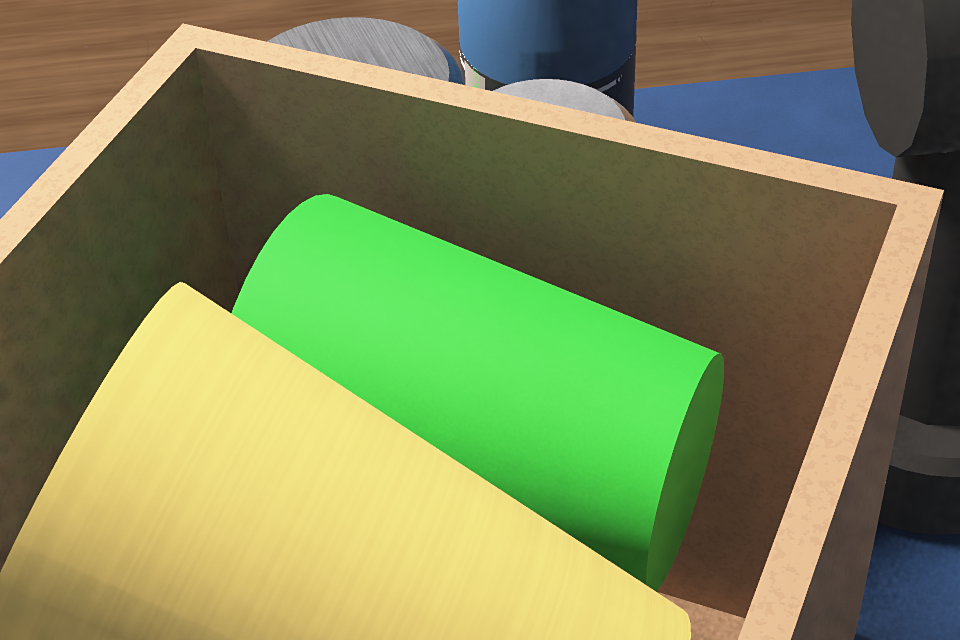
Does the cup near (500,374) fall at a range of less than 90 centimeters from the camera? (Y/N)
Y
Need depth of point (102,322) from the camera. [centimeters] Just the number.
43.5
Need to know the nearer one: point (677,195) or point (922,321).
point (677,195)
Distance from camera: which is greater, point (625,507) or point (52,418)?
point (52,418)
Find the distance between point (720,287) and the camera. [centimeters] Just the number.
42.9
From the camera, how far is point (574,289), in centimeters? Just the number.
45.0
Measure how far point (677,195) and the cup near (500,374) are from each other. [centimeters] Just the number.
7.3
